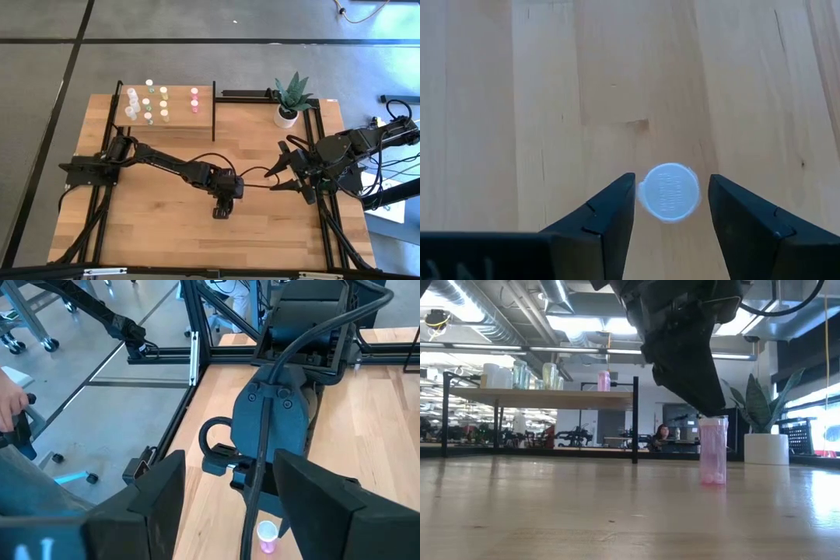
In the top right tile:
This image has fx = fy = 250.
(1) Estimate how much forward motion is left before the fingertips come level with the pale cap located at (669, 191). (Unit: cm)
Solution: Still 0.9 centimetres.
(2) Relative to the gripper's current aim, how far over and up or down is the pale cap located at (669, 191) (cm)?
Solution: The move is 0.1 centimetres to the left and 0.8 centimetres down.
